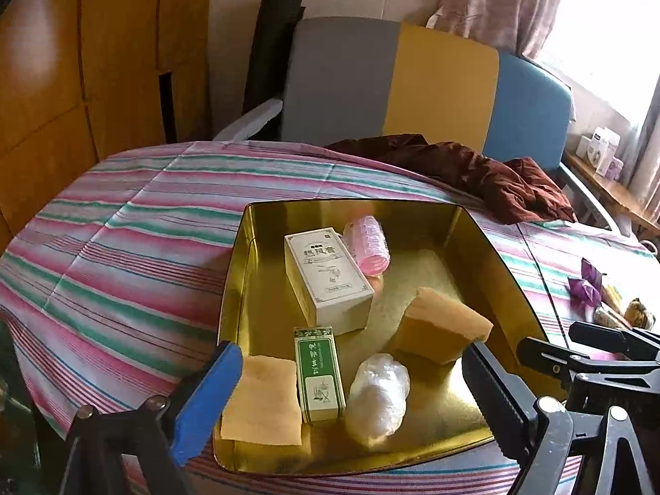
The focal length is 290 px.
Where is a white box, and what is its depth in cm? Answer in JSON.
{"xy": [327, 278], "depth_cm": 23.5}
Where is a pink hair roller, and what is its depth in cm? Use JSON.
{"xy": [368, 243], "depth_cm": 30.5}
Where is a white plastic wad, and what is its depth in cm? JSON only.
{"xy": [378, 393], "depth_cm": 17.8}
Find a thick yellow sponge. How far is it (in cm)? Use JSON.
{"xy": [438, 324], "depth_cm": 20.4}
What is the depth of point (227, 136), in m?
0.62
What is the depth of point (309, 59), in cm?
81.2
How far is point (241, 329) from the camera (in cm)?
24.7
